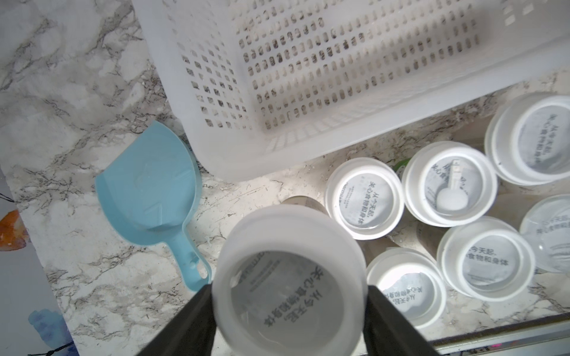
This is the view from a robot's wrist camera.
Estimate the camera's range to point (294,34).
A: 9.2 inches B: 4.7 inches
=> A: 9.2 inches
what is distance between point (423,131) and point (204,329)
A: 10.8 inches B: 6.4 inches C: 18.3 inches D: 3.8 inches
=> A: 10.8 inches
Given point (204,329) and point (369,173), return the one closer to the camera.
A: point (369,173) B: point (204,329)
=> B: point (204,329)
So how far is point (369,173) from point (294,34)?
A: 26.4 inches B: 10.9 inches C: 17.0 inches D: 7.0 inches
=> D: 7.0 inches
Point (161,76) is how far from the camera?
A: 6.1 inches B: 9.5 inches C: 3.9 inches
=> A: 6.1 inches
